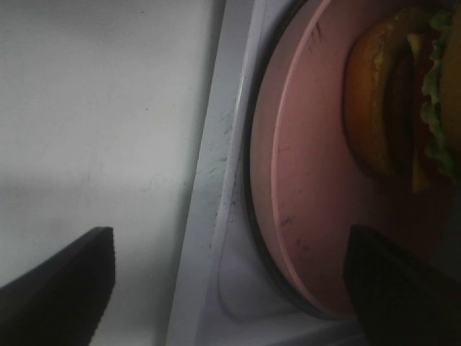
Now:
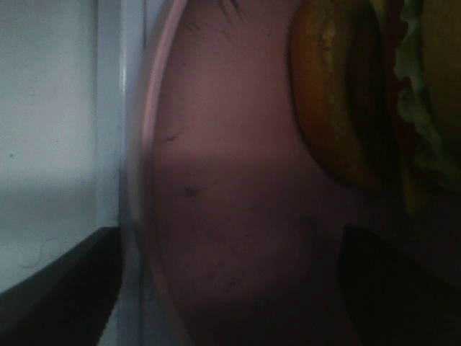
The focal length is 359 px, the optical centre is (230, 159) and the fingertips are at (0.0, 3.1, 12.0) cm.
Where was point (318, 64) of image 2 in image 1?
[369, 79]
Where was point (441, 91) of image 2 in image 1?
[449, 106]
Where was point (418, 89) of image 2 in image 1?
[434, 103]
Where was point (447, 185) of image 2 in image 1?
[442, 171]
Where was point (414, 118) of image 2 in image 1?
[429, 121]
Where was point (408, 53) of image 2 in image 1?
[431, 80]
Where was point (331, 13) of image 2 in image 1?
[382, 47]
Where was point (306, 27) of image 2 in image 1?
[364, 54]
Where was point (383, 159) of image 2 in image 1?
[399, 152]
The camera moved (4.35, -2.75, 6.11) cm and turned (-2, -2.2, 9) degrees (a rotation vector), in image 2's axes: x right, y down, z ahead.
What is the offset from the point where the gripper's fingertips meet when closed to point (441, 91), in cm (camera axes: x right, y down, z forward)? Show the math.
In image 1: (449, 106)
Lens distortion: small
Corrected for the turn = (449, 106) rotated by (2, 2.2, -9) degrees = (458, 56)
Disparity in y = 56 - 91 = -35 px
Pixels from centre = 56 - 159 = -103 px
Depth = (focal length * move down - pixels from centre * move ahead) / disparity = (359 * (-2.75) - (-103) * 6.11) / (-35) = (-987.25 - (-629.33)) / (-35) = -357.92 / (-35) = 10.2 cm
Right of the camera = (x - centre x) * depth / focal length = (441 - 230) * 10.2 / 359 = 6.0 cm
Down from the camera = (y - centre y) * depth / focal length = (91 - 159) * 10.2 / 359 = -1.9 cm
Offset = (right, down, depth) - fingertips = (6.0, -1.9, 10.2) - (0.0, 3.1, 12.0) = (6.0, -5.0, -1.8) cm
Between the fingers? no
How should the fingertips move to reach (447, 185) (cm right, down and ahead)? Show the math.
In image 1: (442, 171)
Lens distortion: small
Corrected for the turn = (442, 171) rotated by (2, 2.2, -9) degrees = (459, 123)
Disparity in y = 123 - 185 = -62 px
Pixels from centre = 123 - 159 = -36 px
Depth = (focal length * move down - pixels from centre * move ahead) / disparity = (359 * (-2.75) - (-36) * 6.11) / (-62) = (-987.25 - (-219.96)) / (-62) = -767.29 / (-62) = 12.4 cm
Right of the camera = (x - centre x) * depth / focal length = (447 - 230) * 12.4 / 359 = 7.5 cm
Down from the camera = (y - centre y) * depth / focal length = (185 - 159) * 12.4 / 359 = 0.9 cm
Offset = (right, down, depth) - fingertips = (7.5, 0.9, 12.4) - (0.0, 3.1, 12.0) = (7.5, -2.2, 0.4) cm
Between the fingers? no
